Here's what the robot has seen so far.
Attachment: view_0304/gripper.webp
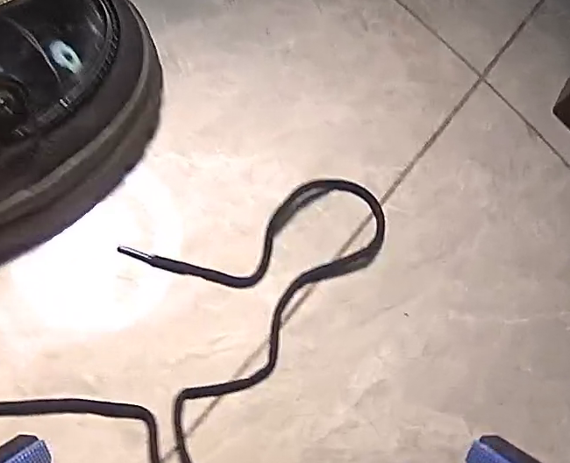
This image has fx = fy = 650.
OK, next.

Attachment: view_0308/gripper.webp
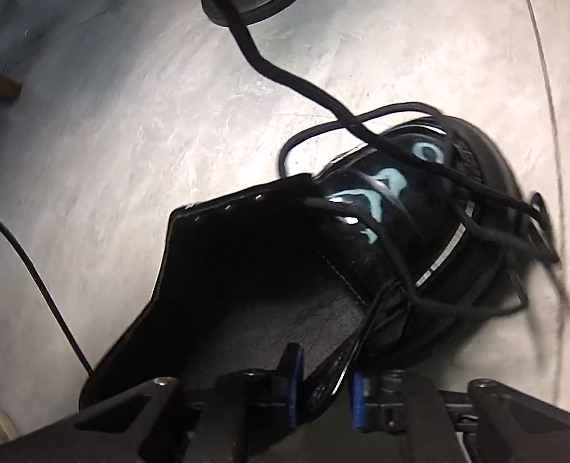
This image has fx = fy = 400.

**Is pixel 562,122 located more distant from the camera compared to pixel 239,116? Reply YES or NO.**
NO

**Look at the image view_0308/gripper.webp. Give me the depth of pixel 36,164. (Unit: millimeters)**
420

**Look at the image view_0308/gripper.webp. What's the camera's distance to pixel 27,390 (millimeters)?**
341

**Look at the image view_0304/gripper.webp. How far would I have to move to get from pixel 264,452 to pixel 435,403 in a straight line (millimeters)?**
99

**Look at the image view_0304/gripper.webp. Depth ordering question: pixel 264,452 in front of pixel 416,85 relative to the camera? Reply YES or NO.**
YES

